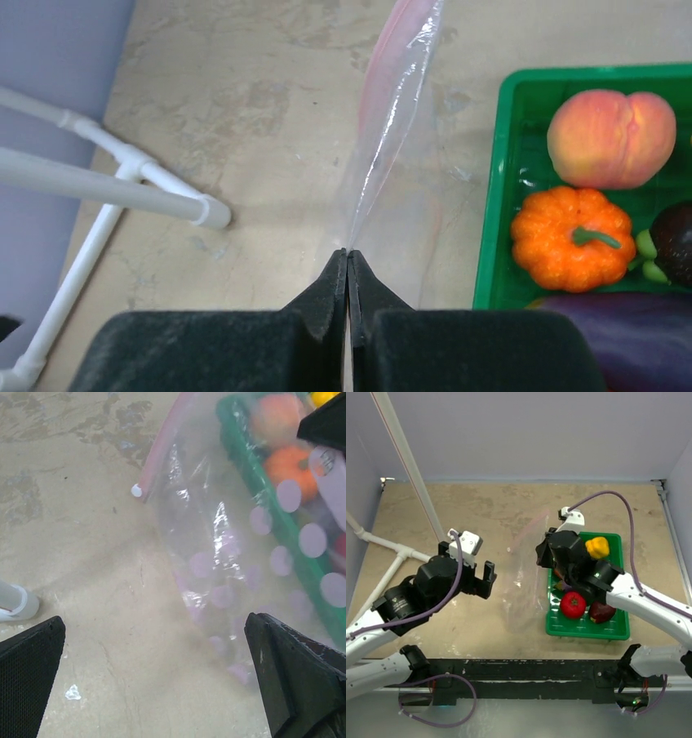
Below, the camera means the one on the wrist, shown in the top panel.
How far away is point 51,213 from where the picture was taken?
0.577m

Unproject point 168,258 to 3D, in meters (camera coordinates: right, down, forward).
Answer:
(-0.253, 0.079, 0.484)

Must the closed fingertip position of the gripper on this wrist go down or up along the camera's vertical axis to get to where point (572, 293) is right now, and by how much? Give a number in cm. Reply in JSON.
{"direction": "down", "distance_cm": 4.3}

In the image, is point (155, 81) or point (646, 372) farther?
point (155, 81)

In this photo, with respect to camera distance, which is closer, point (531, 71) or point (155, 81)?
point (531, 71)

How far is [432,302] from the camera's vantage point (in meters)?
0.335

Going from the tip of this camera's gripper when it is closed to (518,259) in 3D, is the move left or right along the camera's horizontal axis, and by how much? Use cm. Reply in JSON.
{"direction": "right", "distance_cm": 13.2}

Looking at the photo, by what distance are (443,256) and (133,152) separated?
1.528ft

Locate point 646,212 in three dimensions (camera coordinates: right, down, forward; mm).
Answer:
(235, 9, 281)

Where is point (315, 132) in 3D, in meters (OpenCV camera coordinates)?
(-0.045, -0.083, 0.433)

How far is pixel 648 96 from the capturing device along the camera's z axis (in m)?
0.244

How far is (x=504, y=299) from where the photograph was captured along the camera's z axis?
12.13 inches

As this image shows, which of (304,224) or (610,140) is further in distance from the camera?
(304,224)

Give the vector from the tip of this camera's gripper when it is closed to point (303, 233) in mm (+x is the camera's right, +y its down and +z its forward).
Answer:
(-55, 12, 260)

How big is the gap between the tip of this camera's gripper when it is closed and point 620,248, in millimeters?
208

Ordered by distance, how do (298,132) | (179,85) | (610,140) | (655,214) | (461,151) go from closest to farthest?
(610,140)
(655,214)
(461,151)
(298,132)
(179,85)

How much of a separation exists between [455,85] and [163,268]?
440mm

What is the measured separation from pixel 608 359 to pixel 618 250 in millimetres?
72

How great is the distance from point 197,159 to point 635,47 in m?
0.516

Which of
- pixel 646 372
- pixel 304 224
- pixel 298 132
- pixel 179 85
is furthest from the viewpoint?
pixel 179 85

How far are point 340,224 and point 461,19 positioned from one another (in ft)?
0.862

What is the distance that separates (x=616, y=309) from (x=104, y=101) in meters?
0.793

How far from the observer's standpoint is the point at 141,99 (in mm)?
590

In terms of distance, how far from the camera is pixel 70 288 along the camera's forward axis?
52.0cm

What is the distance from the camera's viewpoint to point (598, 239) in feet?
0.784

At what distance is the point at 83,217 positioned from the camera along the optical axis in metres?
0.582

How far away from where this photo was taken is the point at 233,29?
0.536 m
